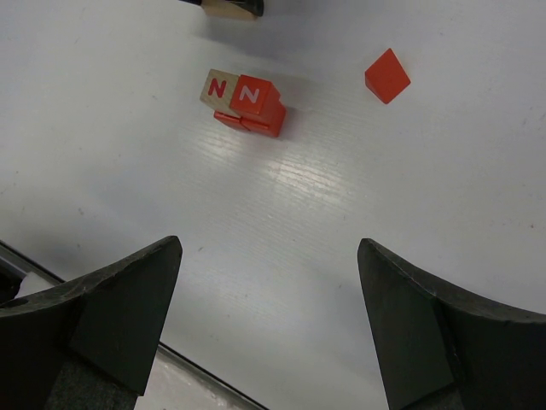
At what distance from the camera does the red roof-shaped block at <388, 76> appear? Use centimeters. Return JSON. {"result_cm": 29.3}
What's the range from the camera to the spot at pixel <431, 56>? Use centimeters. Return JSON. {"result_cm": 29.7}
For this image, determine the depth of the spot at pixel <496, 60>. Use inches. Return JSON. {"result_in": 11.1}
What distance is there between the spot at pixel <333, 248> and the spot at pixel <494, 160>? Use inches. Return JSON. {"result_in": 6.1}
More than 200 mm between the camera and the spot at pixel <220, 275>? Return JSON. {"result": true}
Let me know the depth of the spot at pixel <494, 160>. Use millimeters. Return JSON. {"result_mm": 277}
